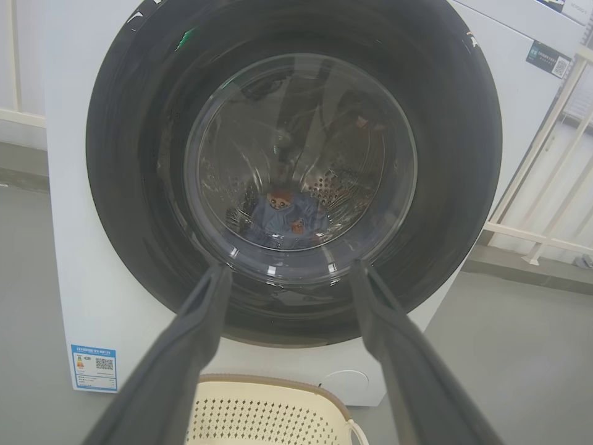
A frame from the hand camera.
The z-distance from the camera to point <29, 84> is 866 millimetres.
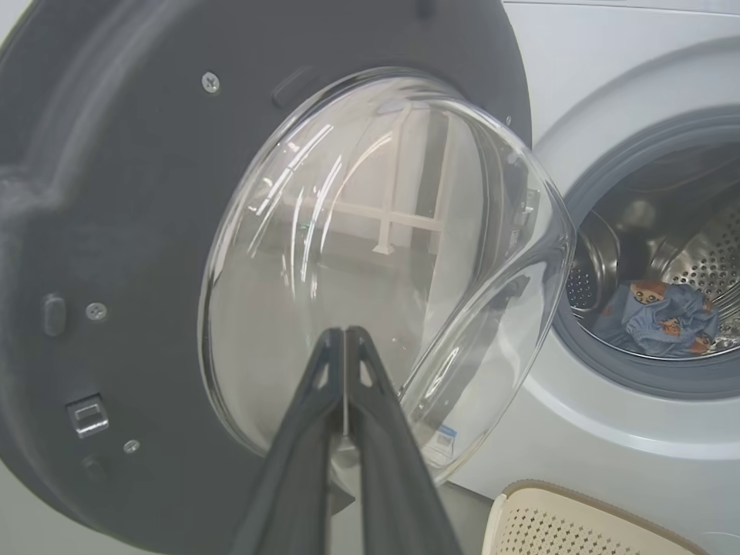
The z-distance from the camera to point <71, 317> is 121 millimetres.
